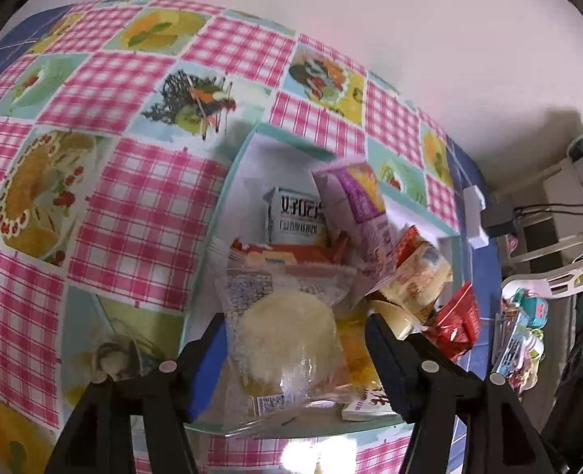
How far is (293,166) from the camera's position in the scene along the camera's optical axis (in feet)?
0.74

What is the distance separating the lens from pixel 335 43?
31.5 cm

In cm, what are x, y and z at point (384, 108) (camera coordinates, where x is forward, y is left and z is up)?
(33.1, -14.3, 20.2)

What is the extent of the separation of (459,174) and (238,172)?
1.464ft

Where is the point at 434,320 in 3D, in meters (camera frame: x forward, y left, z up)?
(0.172, -0.118, -0.067)

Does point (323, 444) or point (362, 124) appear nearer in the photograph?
point (323, 444)

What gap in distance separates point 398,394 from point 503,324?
1.664 feet

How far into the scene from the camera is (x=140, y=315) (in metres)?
0.14

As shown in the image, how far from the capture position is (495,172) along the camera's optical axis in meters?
0.49

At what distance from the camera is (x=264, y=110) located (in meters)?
0.24

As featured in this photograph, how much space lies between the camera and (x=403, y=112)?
0.35 m

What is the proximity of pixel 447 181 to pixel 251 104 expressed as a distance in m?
0.35

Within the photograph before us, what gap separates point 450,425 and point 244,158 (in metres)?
0.21

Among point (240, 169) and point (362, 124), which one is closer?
point (240, 169)

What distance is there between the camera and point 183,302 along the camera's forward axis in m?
0.16

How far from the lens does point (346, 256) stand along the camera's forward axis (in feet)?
0.55

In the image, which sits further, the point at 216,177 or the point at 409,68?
the point at 409,68

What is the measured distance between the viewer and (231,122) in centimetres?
21.5

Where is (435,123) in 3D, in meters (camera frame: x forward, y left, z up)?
(0.406, -0.289, 0.237)

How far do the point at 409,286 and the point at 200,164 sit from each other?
7.97 inches

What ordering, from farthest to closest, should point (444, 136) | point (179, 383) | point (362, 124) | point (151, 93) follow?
1. point (444, 136)
2. point (362, 124)
3. point (151, 93)
4. point (179, 383)

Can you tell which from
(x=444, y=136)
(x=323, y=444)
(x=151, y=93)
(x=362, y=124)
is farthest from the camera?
(x=444, y=136)

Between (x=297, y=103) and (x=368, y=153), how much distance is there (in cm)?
10.5
